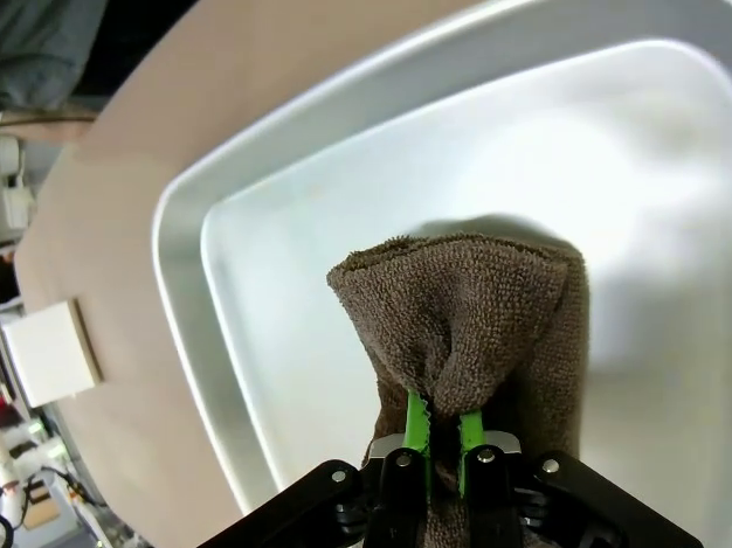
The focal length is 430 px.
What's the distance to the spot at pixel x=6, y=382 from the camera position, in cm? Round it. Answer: around 146cm
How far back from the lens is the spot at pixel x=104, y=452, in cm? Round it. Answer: around 54cm
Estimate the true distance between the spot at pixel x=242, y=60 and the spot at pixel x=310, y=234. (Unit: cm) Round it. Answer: around 10cm
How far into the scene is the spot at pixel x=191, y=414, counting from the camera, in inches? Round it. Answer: around 12in
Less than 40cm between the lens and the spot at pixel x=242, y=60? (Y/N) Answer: Y
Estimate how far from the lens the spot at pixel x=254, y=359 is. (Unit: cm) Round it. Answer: around 23cm
